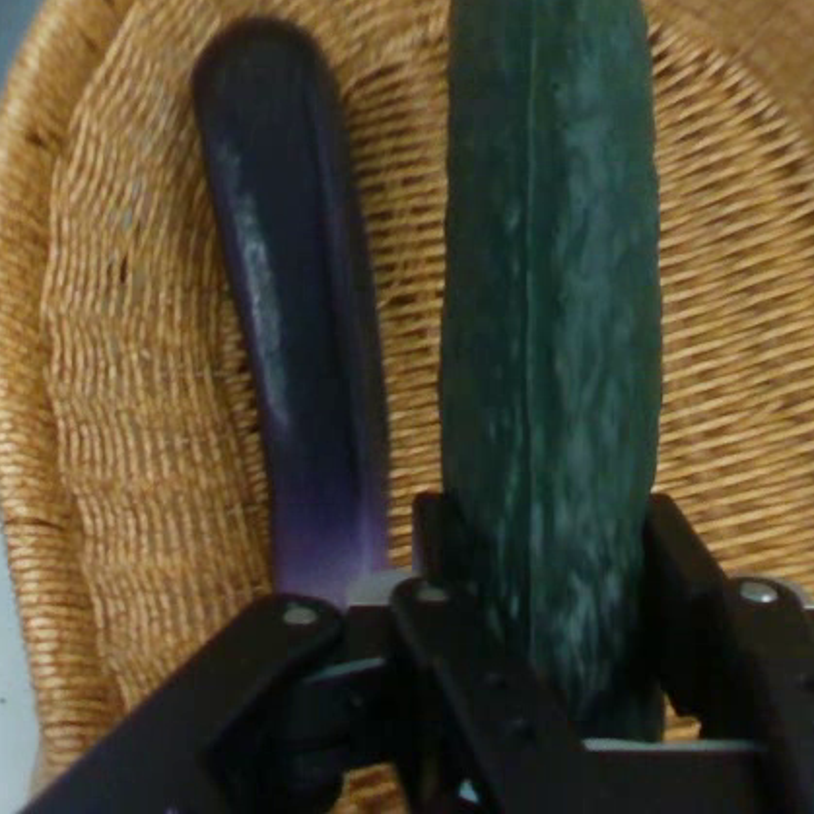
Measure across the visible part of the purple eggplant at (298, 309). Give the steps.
Physical span ≈ 3.5 cm
Endpoints: (241, 319), (371, 297)
Span in pixels = sqrt((371 - 241)^2 + (319 - 297)^2) = 132 px
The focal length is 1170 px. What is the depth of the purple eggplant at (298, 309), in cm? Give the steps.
Distance = focal length * physical span / span in pixels = 1170 * 3.5 / 132 = 31.0 cm
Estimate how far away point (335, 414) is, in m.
0.29
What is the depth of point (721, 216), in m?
0.32
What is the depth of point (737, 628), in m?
0.12
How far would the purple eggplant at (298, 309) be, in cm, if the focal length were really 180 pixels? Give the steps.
Distance = focal length * physical span / span in pixels = 180 * 3.5 / 132 = 4.8 cm
